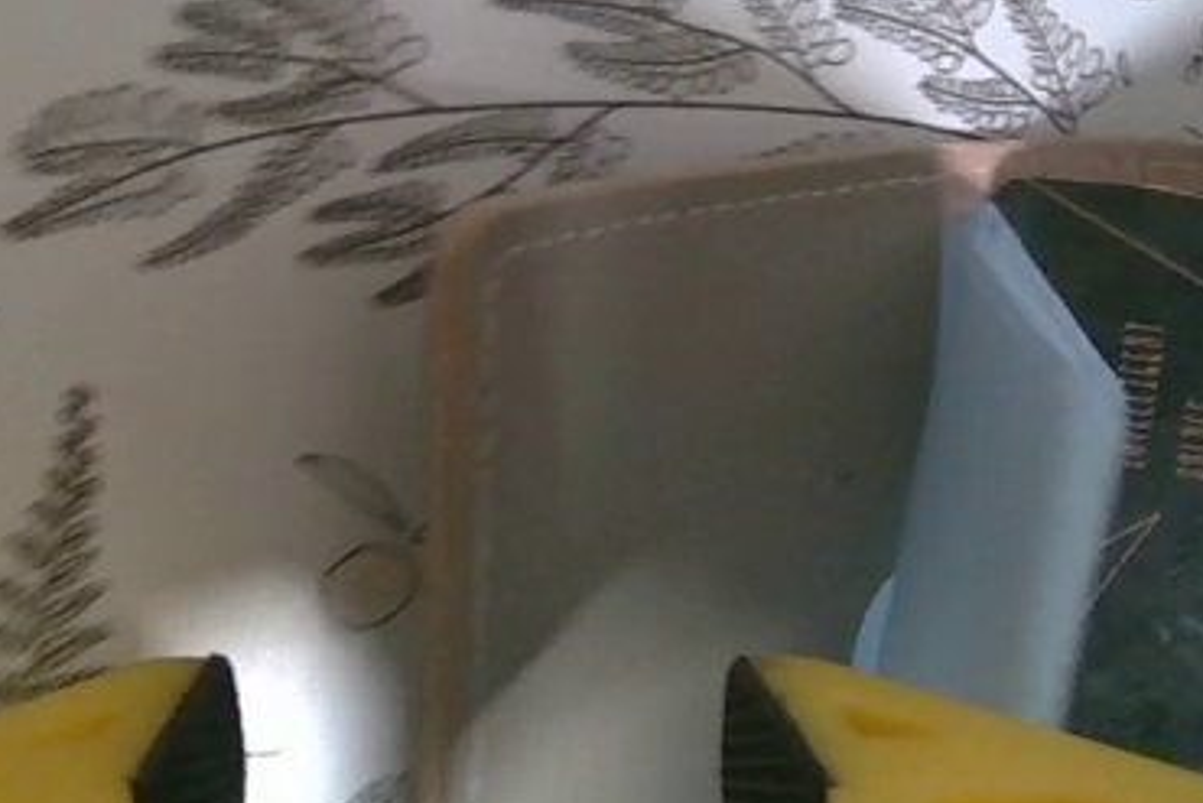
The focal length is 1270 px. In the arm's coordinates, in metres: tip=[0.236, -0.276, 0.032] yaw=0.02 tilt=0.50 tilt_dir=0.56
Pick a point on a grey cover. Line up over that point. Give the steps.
Grey cover: at (694, 385)
Spot straight below the gripper: (394, 612)
Error right in the picture ≈ 0.027 m
Error up in the picture ≈ 0.017 m
Picture right, in the arm's axes = (cos(yaw), sin(yaw)) = (cos(0.02), sin(0.02)) = (1.000, 0.020)
Picture up, in the arm's axes = (-sin(yaw), cos(yaw)) = (-0.020, 1.000)
Move = error right · picture right + error up · picture up = 0.027 · (1.000, 0.020) + 0.017 · (-0.020, 1.000) = (0.027, 0.018) m
New position = tip + move = (0.236, -0.276) + (0.027, 0.018) = (0.263, -0.258) m
Length of the move = √(0.027² + 0.018²) = 0.032 m
Already lined up (within 0.02 m)? 0.032 ≥ 0.02, so no
